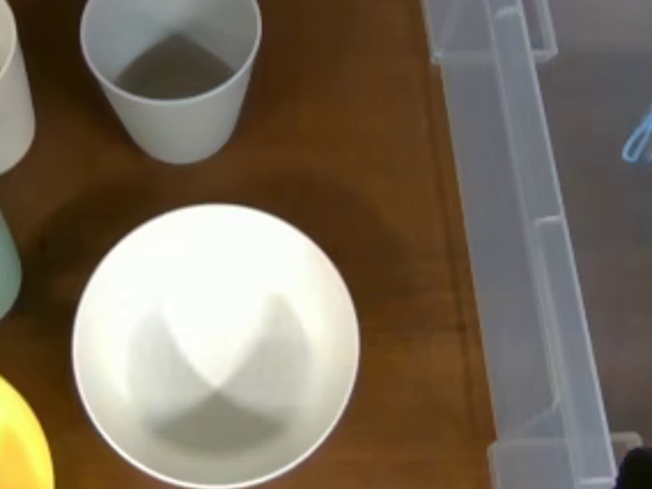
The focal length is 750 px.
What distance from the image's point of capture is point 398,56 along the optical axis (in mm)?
422

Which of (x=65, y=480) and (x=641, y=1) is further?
(x=641, y=1)

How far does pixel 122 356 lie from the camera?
34.1cm

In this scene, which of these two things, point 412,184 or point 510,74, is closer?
point 510,74

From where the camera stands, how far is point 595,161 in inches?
16.24

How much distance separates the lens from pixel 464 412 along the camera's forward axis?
0.361m

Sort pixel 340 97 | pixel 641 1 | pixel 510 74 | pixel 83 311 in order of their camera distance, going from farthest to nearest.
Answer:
pixel 641 1 → pixel 340 97 → pixel 83 311 → pixel 510 74

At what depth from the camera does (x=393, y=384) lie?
0.360 meters

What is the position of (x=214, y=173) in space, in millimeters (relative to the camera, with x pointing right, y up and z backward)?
(-59, 37, -385)

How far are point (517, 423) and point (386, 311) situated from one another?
90mm

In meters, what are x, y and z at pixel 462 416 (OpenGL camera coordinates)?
(0.063, -0.081, -0.360)

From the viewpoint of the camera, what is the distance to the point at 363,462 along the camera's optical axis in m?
0.347

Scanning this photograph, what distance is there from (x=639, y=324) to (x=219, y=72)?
24.9 centimetres

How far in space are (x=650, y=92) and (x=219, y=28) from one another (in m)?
0.246

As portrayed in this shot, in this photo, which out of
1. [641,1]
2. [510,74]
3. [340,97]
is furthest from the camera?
[641,1]

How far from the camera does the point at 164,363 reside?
348 mm

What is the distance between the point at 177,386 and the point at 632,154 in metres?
0.271

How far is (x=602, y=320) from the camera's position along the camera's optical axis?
0.383 m

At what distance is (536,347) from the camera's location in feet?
0.859

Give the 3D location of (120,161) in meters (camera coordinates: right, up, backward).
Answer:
(-0.108, 0.043, -0.381)

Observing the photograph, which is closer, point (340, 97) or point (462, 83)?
point (462, 83)

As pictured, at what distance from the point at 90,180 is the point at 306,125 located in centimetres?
11.7

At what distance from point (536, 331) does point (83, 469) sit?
0.677 feet
